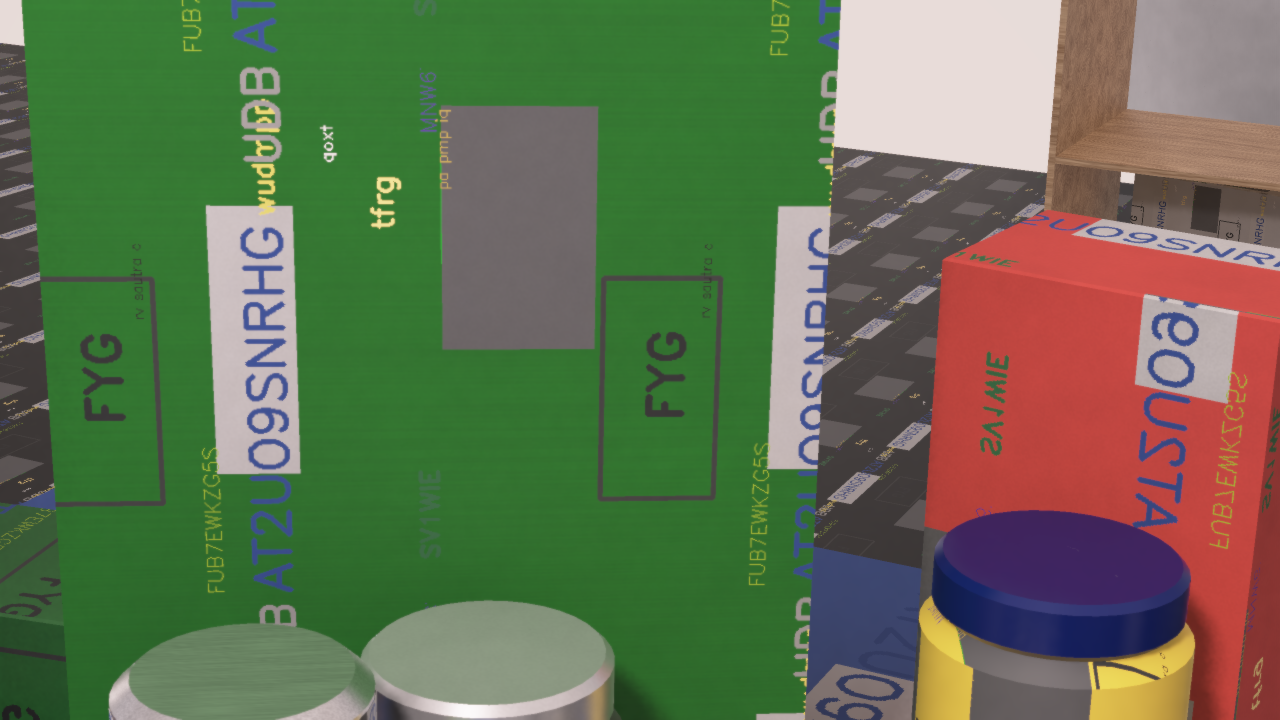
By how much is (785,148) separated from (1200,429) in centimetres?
15.7

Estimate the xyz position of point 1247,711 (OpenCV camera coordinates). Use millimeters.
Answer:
(170, 98, 605)

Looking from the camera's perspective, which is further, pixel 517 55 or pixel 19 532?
pixel 19 532

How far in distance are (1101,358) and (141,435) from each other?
257 mm

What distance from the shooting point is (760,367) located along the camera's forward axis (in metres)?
0.513

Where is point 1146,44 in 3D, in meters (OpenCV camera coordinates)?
(1.223, -0.762, 5.225)

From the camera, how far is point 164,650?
44.4cm

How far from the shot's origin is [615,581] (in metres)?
0.528

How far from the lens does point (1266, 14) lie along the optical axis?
4751mm

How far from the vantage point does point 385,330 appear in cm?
50.3

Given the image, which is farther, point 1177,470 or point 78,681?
point 1177,470

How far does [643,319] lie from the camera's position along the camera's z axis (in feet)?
1.665

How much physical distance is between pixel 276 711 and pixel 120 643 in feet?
0.382

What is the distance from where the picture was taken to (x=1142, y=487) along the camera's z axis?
23.34 inches

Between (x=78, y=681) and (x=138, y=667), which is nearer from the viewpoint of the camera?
(x=138, y=667)

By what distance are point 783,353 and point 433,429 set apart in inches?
3.34

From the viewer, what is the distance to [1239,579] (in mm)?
583

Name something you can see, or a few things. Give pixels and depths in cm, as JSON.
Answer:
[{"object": "jar", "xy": [1054, 622], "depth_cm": 51.7}]
